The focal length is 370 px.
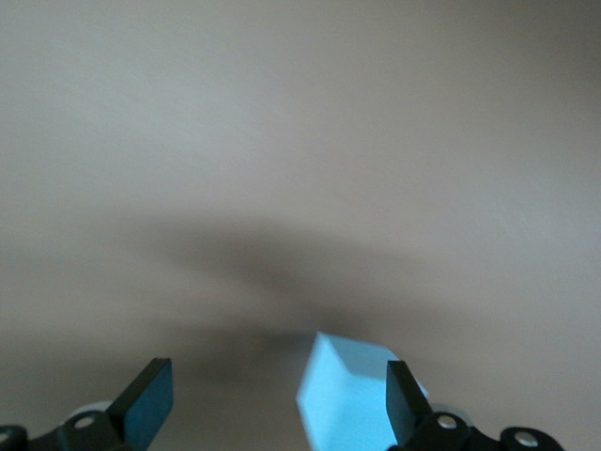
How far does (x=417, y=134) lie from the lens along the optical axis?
27.3 cm

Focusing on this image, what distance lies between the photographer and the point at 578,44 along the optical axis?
0.940ft

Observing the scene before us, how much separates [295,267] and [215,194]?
0.078 metres

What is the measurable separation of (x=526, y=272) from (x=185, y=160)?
0.292 meters

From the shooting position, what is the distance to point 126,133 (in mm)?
234

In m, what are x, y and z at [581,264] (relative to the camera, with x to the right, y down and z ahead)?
(0.248, 0.031, 0.322)

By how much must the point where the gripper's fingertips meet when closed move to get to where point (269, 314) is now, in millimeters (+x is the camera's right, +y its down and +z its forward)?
(-15, 1, 109)

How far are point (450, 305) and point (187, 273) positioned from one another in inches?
8.34

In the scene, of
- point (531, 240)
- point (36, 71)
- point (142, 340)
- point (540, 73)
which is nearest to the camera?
point (36, 71)

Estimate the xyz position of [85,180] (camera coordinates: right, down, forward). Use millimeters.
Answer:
(-141, -32, 234)

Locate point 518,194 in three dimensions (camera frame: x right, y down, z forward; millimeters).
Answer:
(178, -29, 298)

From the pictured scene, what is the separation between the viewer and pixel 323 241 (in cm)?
27.2

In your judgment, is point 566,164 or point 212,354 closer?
point 212,354

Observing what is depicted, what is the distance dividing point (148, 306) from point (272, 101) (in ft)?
0.549

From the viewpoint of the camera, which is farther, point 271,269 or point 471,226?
point 471,226

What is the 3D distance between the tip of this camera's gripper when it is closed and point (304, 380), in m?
0.136

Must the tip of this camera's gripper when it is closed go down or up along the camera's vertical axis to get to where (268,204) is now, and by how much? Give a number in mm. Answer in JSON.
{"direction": "up", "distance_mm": 80}

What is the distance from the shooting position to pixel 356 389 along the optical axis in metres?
0.214

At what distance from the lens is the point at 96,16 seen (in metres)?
0.221

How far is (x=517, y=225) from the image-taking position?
302 millimetres

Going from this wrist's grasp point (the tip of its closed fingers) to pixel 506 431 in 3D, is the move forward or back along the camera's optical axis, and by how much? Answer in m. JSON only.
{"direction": "back", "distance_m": 0.064}

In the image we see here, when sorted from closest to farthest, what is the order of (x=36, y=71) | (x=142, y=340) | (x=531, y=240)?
(x=36, y=71) → (x=142, y=340) → (x=531, y=240)

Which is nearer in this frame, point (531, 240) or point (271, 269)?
point (271, 269)

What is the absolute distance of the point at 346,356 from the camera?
0.248 m

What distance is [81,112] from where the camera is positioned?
0.227 metres

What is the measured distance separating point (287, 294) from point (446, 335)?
0.468 feet

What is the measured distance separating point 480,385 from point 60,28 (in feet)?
1.355
